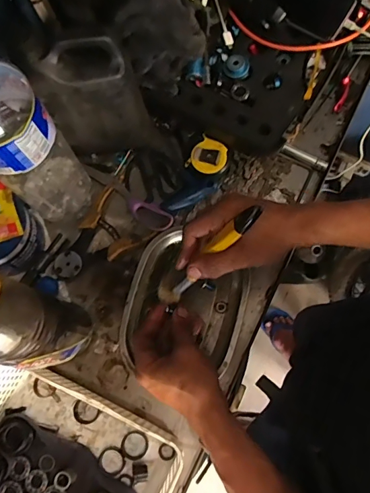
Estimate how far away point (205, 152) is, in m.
0.601
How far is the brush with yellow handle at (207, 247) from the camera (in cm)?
44.2
